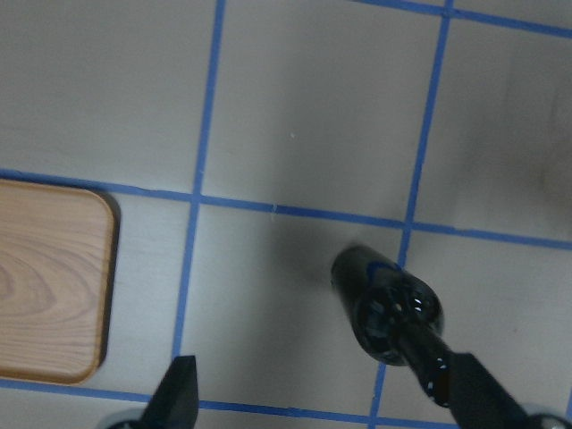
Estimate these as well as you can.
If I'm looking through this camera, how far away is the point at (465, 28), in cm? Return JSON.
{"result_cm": 45.3}
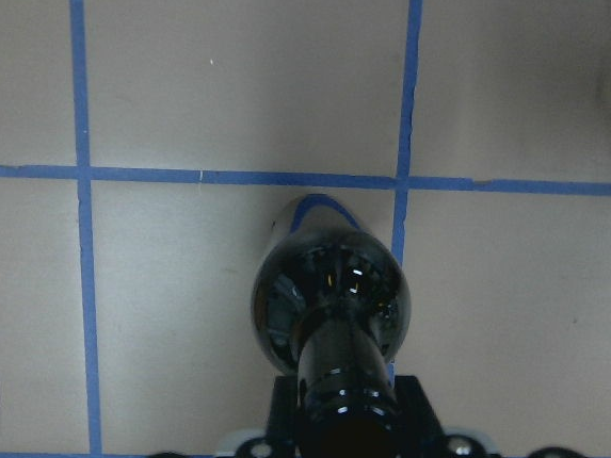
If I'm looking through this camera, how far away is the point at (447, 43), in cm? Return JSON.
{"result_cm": 36.0}
